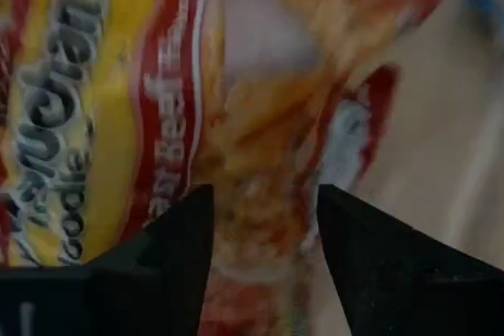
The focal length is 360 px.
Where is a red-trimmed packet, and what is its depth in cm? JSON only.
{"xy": [199, 42], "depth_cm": 8.9}
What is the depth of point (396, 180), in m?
0.19
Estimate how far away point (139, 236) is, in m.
0.07
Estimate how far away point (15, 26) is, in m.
0.10
